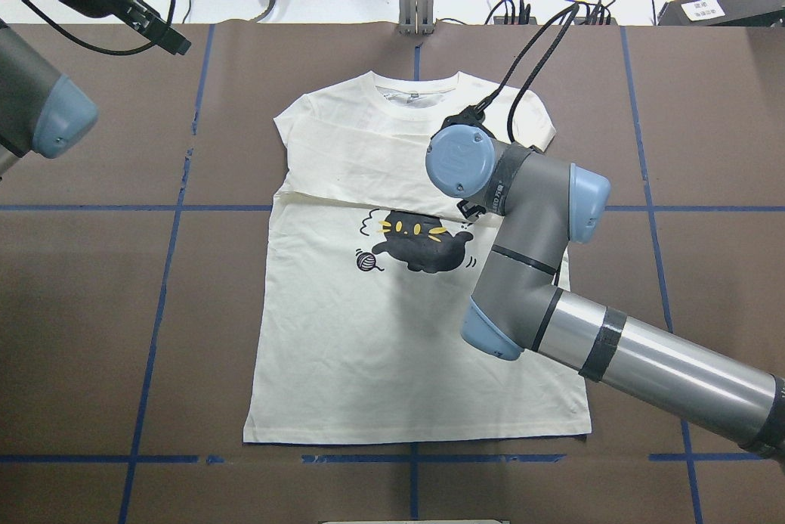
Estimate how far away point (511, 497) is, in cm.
73.8
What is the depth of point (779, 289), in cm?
85.6
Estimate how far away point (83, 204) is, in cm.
89.3
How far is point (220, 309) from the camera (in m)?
0.830
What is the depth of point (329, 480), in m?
0.744
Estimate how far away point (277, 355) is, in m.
0.803
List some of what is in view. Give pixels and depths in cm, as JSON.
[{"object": "aluminium frame post", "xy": [415, 17], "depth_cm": 99.1}]
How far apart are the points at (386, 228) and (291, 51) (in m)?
0.428
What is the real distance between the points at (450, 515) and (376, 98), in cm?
70.6
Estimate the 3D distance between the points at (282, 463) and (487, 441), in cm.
29.6
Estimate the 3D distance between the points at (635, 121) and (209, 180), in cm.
77.1
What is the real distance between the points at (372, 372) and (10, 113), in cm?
52.5
